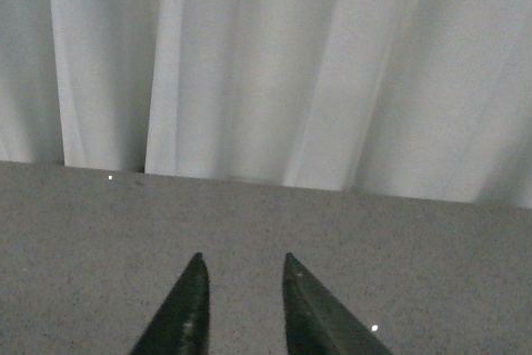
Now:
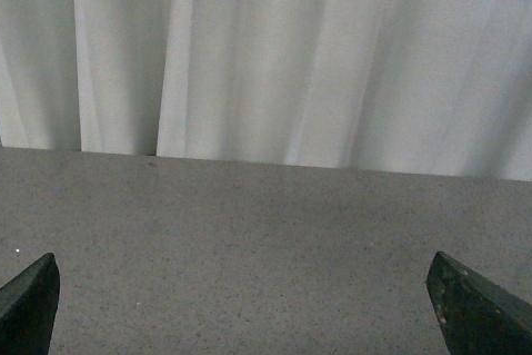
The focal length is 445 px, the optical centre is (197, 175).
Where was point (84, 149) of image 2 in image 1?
[68, 164]
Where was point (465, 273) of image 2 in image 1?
on the gripper
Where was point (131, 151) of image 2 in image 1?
[119, 167]
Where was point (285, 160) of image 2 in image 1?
[284, 181]
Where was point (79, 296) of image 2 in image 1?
[47, 349]
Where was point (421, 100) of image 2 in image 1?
[435, 123]
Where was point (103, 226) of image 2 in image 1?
[81, 259]
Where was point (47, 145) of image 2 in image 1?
[28, 158]
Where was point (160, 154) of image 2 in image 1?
[149, 171]
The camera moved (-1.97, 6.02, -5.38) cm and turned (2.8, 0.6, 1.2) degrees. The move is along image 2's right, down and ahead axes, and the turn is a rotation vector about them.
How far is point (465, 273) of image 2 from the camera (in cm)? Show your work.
Match in image 1: it moves with the camera, so can't triangulate
Depth by eye ≈ 8.9 cm
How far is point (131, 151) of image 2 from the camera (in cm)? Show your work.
Match in image 1: (119, 167)
Lens distortion: small
Corrected for the turn = (119, 167) rotated by (-2.8, -0.6, -1.2) degrees = (114, 190)
Shift in y = 190 - 151 = 39 px
Pixels from centre = 190 - 175 = 15 px
Depth = (focal length × move down - pixels from centre × move ahead) / shift = (445 × 6.02 - 15 × (-5.38)) / 39 = (2678.9 - (-80.7)) / 39 = 2759.6 / 39 = 70.8 cm
